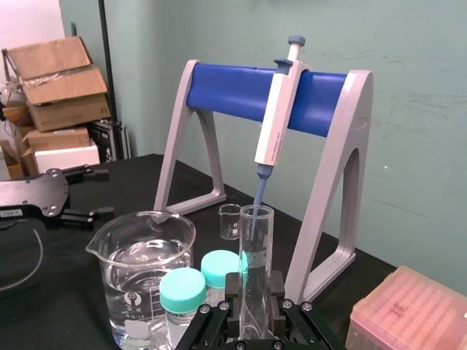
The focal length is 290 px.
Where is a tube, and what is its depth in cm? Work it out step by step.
Location: (257, 286)
Edge pixels: (240, 272), (270, 272)
Apparent size = 270 - 240 = 30 px
Actual size ≈ 1.6 cm
Distance = focal length · actual size / apparent size = 290 · 1.6 / 30 = 15.5 cm
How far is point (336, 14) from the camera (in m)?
0.673
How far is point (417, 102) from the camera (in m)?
0.595
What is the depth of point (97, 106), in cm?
173.2
